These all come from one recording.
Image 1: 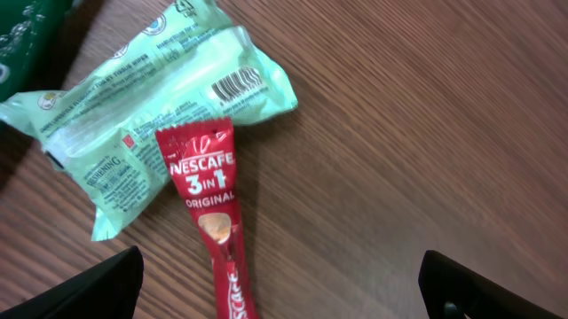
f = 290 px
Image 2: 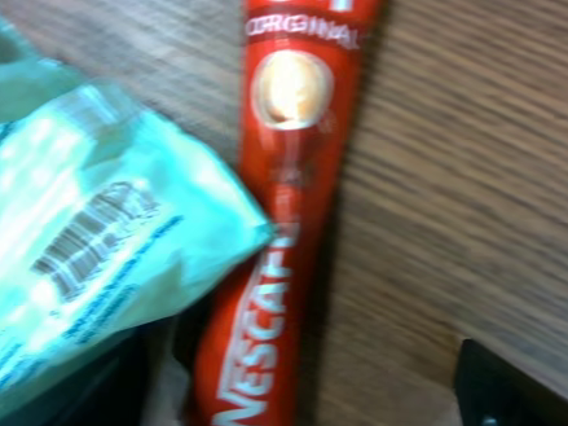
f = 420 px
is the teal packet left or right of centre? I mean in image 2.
left
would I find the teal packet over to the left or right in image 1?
left
